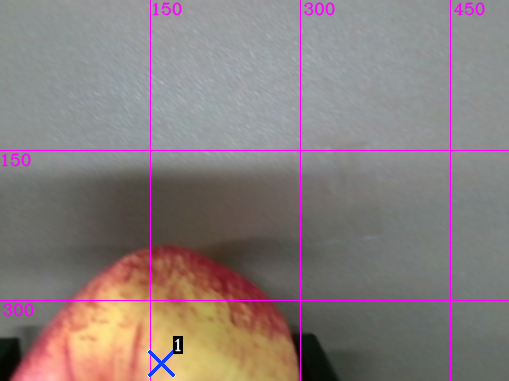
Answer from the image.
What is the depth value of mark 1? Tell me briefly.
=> The depth is 3.8 in.
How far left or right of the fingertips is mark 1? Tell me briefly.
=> For mark 1: 0.2 in to the right.
